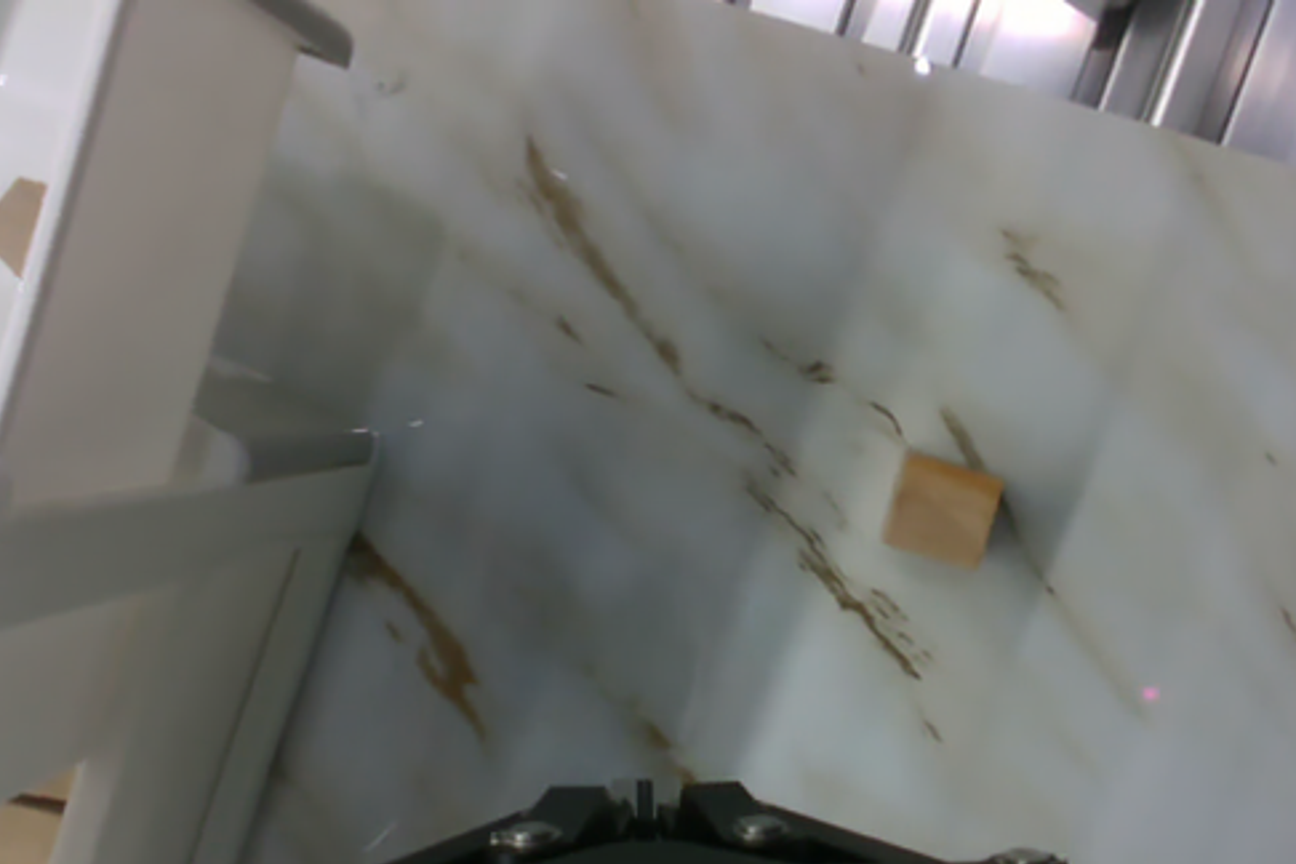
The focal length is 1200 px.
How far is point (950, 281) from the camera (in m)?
0.40
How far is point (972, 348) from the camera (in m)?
0.40
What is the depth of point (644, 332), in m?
0.42
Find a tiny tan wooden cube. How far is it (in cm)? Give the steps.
Position in the image: (945, 502)
Opposite edges: (893, 496), (990, 526)
Span in the image = √((990 − 893)² + (526 − 496)²) = 102 px
Real span ≈ 3.1 cm
Depth = focal length × real span ÷ span in the image = 1200 × 3.1 ÷ 102 = 36.5 cm
